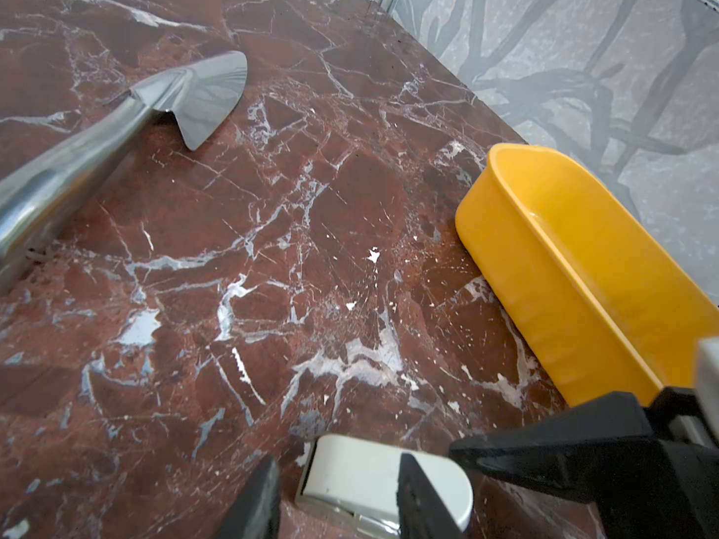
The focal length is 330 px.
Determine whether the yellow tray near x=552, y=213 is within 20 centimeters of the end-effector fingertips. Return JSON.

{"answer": false}

